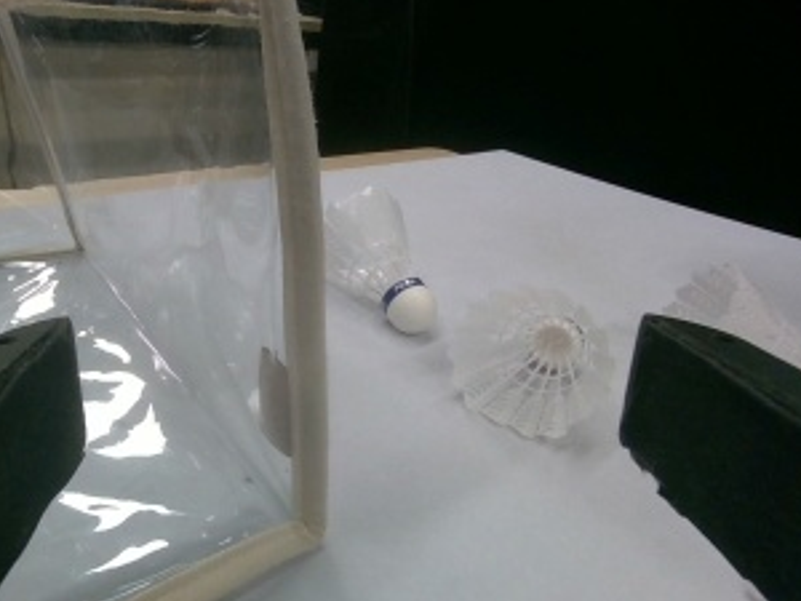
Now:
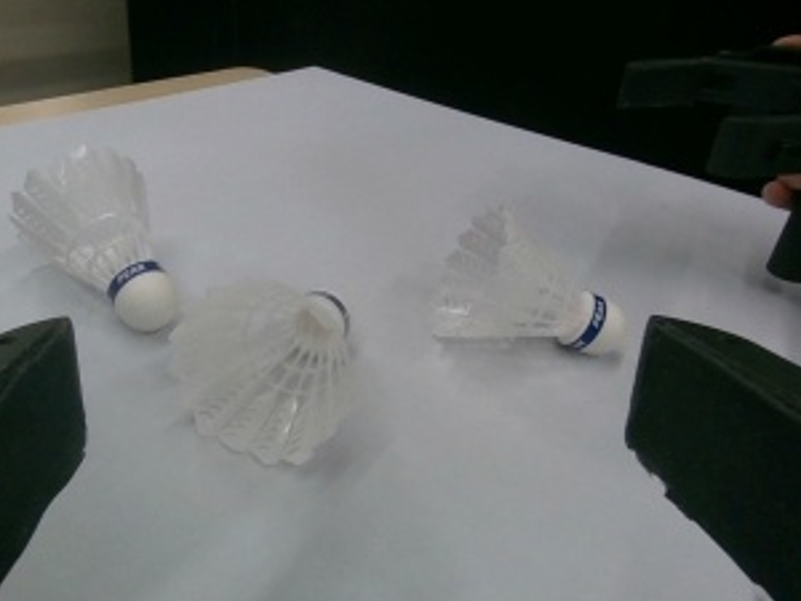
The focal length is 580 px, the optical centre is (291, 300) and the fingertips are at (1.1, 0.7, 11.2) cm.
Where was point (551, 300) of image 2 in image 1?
[780, 346]
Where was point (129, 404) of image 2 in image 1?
[406, 380]
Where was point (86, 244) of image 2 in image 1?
[368, 260]
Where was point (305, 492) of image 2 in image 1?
[560, 461]
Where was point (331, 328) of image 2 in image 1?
[573, 343]
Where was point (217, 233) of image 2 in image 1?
[448, 272]
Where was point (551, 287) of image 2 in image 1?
[780, 334]
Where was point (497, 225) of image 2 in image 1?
[720, 280]
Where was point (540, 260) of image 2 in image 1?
[769, 308]
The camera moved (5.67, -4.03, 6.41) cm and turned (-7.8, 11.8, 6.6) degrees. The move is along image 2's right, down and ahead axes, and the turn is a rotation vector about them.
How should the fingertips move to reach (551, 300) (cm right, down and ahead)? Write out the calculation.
In image 1: (780, 346)
Lens distortion: small
Without the rotation = (780, 346) rotated by (7.8, -11.8, -6.6) degrees = (603, 223)
Shift in y = 223 - 300 = -77 px
Pixels from centre = 223 - 300 = -77 px
Depth = (focal length * move down - pixels from centre * move ahead) / shift = (580 * (-4.03) - (-77) * 6.41) / (-77) = (-2337.4 - (-493.57)) / (-77) = -1843.83 / (-77) = 23.9 cm
Right of the camera = (x - centre x) * depth / focal length = (551 - 291) * 23.9 / 580 = 10.7 cm
Down from the camera = (y - centre y) * depth / focal length = (300 - 300) * 23.9 / 580 = 0.0 cm
From the fingertips = (right, down, depth) - fingertips = (10.7, 0.0, 23.9) - (1.1, 0.7, 11.2) = (9.6, -0.7, 12.7) cm
If I closed now, would that point be between the fingertips? no
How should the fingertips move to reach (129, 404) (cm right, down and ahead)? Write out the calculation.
In image 1: (406, 380)
Lens distortion: small
Without the rotation = (406, 380) rotated by (7.8, -11.8, -6.6) degrees = (288, 293)
Shift in x = 288 - 129 = 159 px
Pixels from centre = 288 - 291 = -3 px
Depth = (focal length * move right - pixels from centre * move ahead) / shift = (580 * 5.67 - (-3) * 6.41) / 159 = (3288.6 - (-19.23)) / 159 = 3307.83 / 159 = 20.8 cm
Right of the camera = (x - centre x) * depth / focal length = (129 - 291) * 20.8 / 580 = -5.8 cm
Down from the camera = (y - centre y) * depth / focal length = (404 - 300) * 20.8 / 580 = 3.7 cm
From the fingertips = (right, down, depth) - fingertips = (-5.8, 3.7, 20.8) - (1.1, 0.7, 11.2) = (-6.9, 3.0, 9.6) cm
If I closed now, would that point be between the fingertips? no
